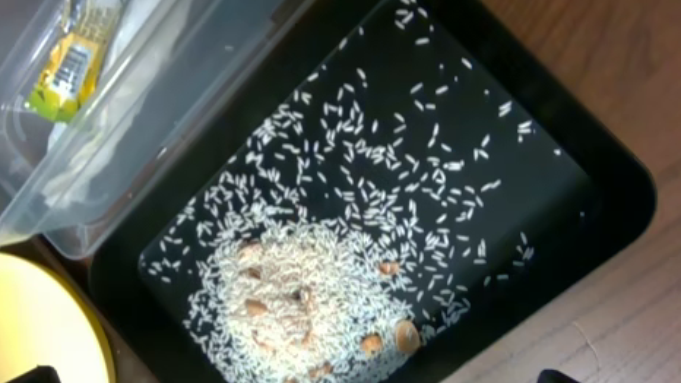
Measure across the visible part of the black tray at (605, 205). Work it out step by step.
True size: about 20.5 cm
Edges: (238, 91), (472, 354)
Size in the image = sqrt((472 - 238)^2 + (354 - 91)^2) = 352 px
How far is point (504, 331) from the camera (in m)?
0.252
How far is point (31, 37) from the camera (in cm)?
29.0
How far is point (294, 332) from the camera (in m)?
0.302
